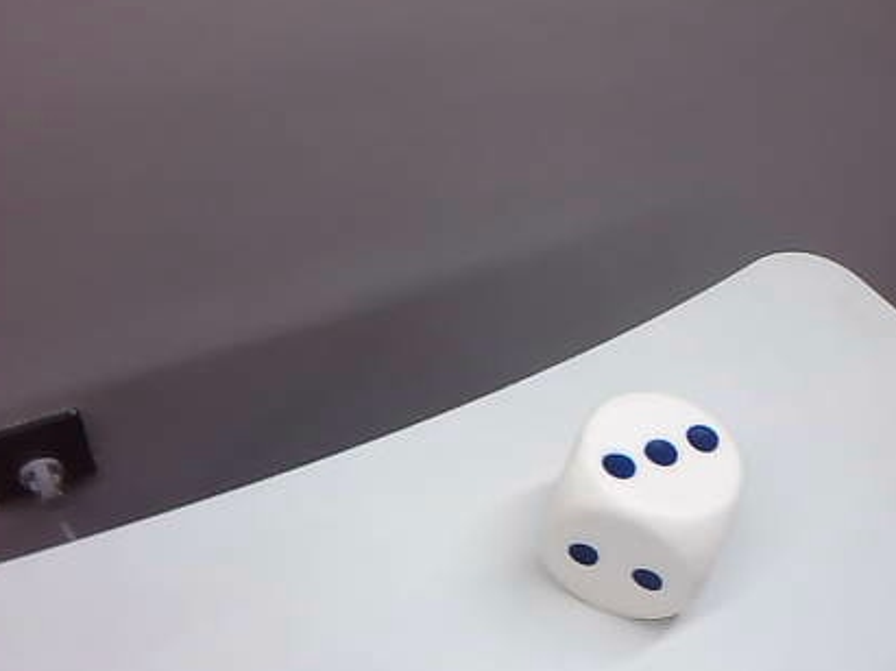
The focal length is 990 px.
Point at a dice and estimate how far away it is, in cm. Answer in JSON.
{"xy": [646, 504], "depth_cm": 43.8}
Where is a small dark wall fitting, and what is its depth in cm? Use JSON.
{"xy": [31, 449], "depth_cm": 85.6}
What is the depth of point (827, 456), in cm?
59.5
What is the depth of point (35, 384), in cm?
82.0
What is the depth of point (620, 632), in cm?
48.8
